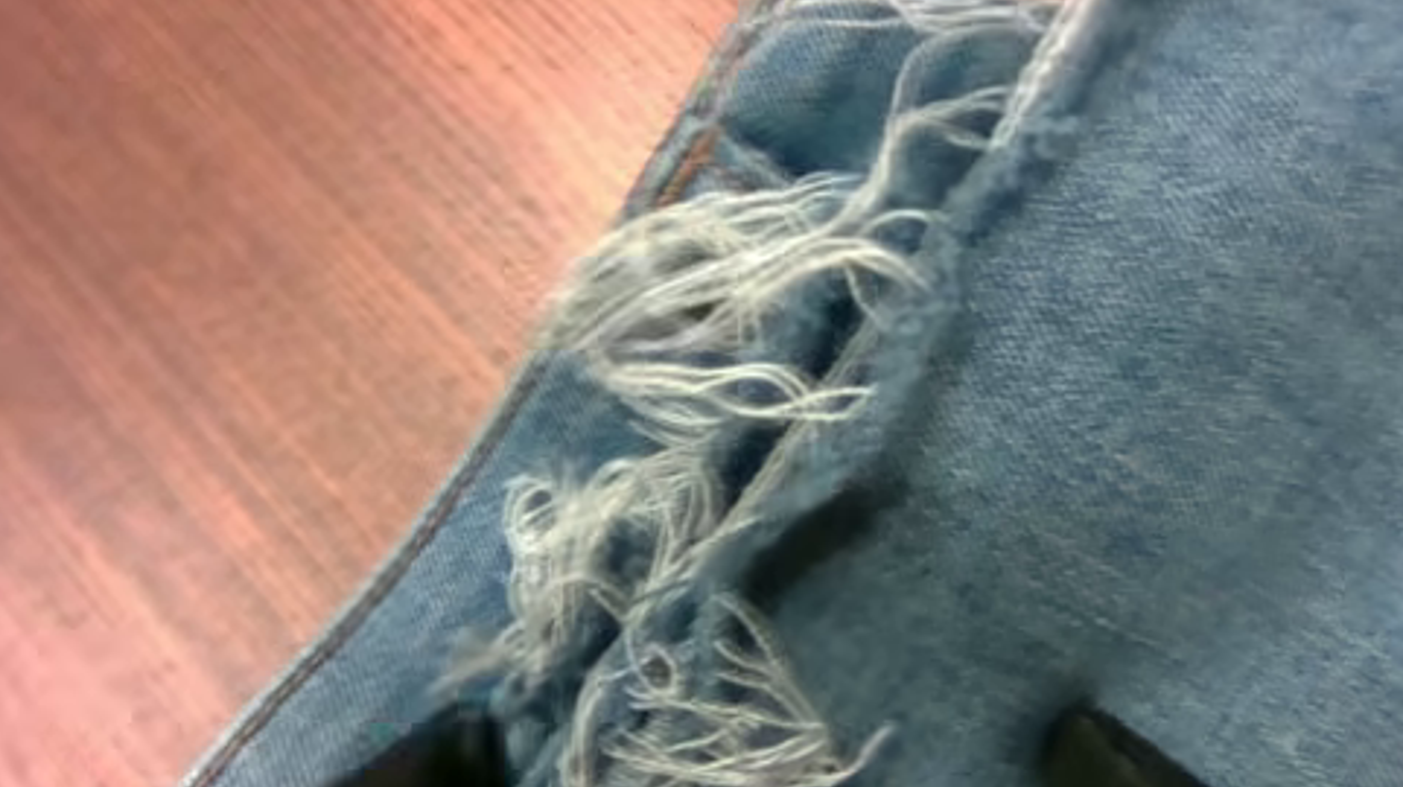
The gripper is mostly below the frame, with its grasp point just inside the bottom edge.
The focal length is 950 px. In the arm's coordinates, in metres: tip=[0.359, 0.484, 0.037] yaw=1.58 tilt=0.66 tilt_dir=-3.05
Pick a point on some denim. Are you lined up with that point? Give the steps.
Denim: at (1241, 467)
Spot straight below the gripper: (773, 752)
Offset right in the image ≈ 0.046 m
Offset up in the image ≈ 0.028 m
Image right, in the arm's axes = (cos(yaw), sin(yaw)) = (cos(1.58), sin(1.58)) = (-0.009, 1.000)
Image up, in the arm's axes = (-sin(yaw), cos(yaw)) = (-1.000, -0.009)
Move = offset right × image right + offset up × image up = 0.046 × (-0.009, 1.000) + 0.028 × (-1.000, -0.009) = (-0.028, 0.046) m
Goal = tip + move = (0.359, 0.484) + (-0.028, 0.046) = (0.331, 0.530) m
Distance to move = √((-0.028)² + 0.046²) = 0.054 m
Lined up (within 0.02 m)? 0.054 ≥ 0.02, so no
